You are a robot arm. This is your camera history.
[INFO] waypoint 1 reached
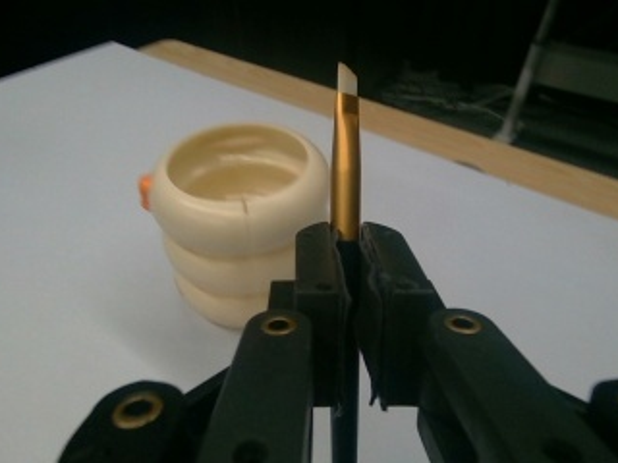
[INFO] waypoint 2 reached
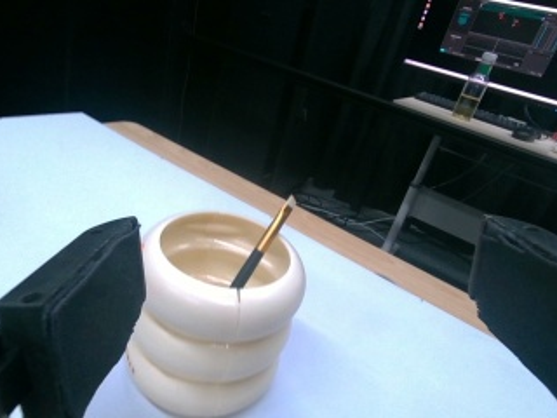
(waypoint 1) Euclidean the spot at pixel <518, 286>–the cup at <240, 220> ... 21 cm
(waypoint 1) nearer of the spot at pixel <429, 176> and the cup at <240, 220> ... the cup at <240, 220>
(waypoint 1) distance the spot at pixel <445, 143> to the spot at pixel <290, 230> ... 31 cm
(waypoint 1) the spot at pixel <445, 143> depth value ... 47 cm
